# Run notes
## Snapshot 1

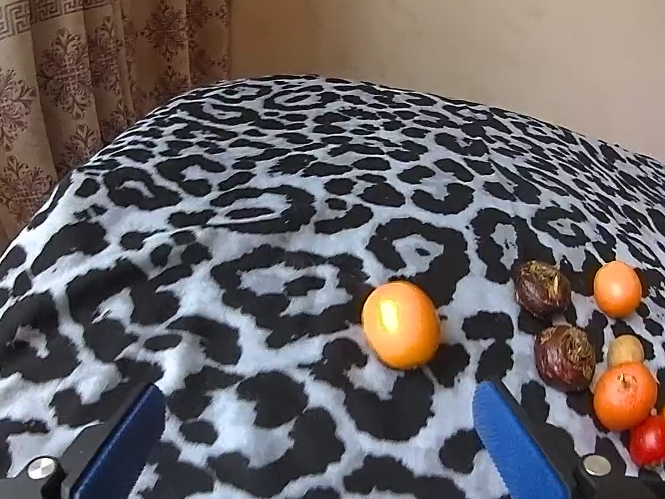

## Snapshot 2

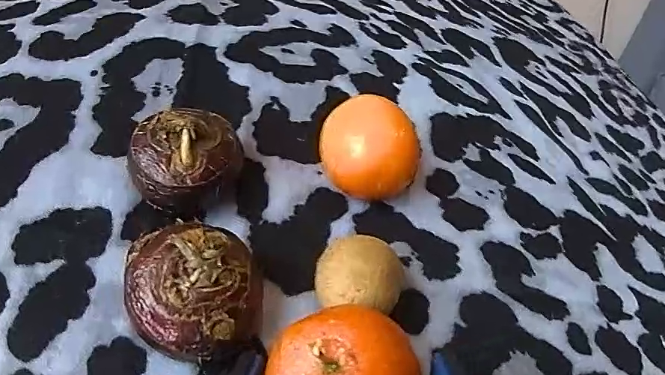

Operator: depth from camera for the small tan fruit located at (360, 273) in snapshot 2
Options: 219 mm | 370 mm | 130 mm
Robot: 130 mm
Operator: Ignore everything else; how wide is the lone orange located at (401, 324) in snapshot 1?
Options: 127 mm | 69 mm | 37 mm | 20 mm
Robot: 37 mm
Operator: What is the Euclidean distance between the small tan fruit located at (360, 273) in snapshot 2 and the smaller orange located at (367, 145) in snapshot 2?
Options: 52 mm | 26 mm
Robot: 52 mm
